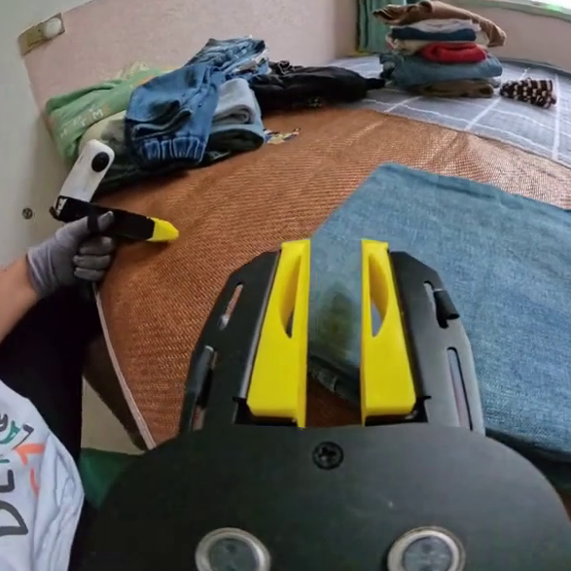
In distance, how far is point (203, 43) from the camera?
142.3cm

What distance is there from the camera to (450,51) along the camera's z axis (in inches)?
27.78

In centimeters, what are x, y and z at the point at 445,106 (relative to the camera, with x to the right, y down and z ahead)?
(59.2, -68.8, 78.0)

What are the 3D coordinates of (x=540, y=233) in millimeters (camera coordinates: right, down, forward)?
(388, -68, 293)

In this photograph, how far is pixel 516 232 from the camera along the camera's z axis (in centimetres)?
30.9

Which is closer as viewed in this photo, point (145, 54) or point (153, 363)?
point (153, 363)

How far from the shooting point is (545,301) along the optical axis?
0.801 feet

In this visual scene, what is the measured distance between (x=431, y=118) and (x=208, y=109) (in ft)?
2.410

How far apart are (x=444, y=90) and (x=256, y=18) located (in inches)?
66.46

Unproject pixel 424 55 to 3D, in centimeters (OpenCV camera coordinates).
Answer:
(52.9, -94.3, 76.3)

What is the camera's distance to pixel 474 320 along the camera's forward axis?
0.267 m

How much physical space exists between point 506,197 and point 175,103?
840 millimetres

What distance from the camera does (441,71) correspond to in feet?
2.535

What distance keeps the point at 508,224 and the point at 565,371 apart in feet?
0.797

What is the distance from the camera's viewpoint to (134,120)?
2.097 feet

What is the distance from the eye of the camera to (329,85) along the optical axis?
87.8 cm

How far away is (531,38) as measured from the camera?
1098mm

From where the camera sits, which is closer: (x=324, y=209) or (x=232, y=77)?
(x=324, y=209)

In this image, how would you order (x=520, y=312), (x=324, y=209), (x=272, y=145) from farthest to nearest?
(x=272, y=145)
(x=324, y=209)
(x=520, y=312)

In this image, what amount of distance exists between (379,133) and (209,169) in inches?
19.94

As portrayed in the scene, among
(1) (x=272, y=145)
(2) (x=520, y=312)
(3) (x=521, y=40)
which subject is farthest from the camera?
(3) (x=521, y=40)

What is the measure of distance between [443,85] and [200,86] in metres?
0.999

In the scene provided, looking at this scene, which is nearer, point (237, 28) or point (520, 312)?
point (520, 312)
